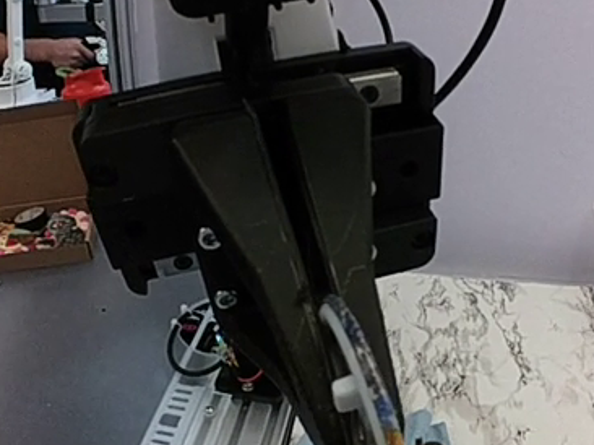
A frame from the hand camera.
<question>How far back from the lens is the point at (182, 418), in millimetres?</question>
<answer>approximately 513 mm</answer>
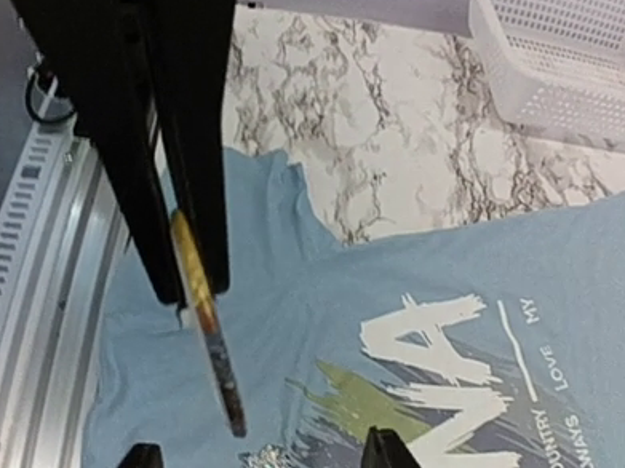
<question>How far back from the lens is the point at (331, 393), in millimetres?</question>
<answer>approximately 414 mm</answer>
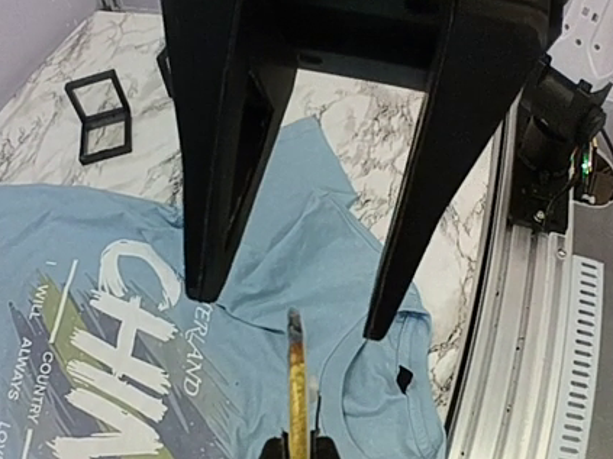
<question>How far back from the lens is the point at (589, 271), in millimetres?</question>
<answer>approximately 450 mm</answer>
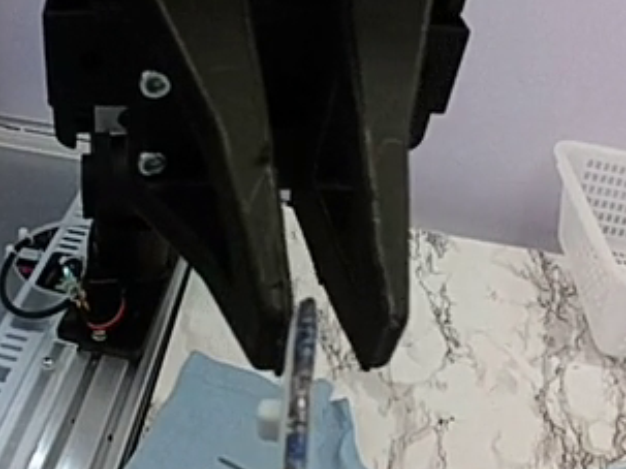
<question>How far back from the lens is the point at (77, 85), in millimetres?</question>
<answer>approximately 161 mm</answer>
